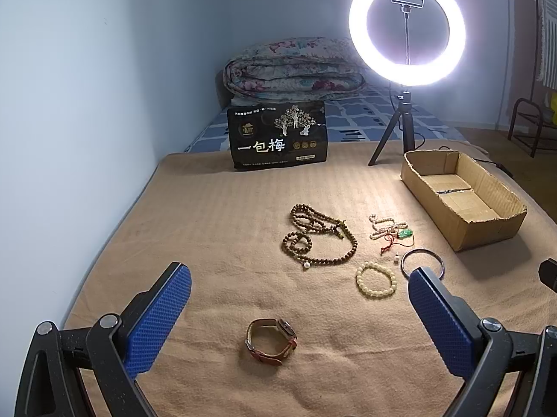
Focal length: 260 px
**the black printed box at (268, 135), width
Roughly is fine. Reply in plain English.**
The width of the black printed box at (268, 135) is 15 cm.

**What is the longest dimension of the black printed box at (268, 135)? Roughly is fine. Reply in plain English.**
The physical length of the black printed box at (268, 135) comes to roughly 23 cm.

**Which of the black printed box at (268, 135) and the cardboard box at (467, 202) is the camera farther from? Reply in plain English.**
Of the black printed box at (268, 135) and the cardboard box at (467, 202), the one sitting further away is the black printed box.

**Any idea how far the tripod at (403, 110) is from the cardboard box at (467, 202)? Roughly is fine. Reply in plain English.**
The 3D distance between the tripod at (403, 110) and the cardboard box at (467, 202) comes to 25 cm.

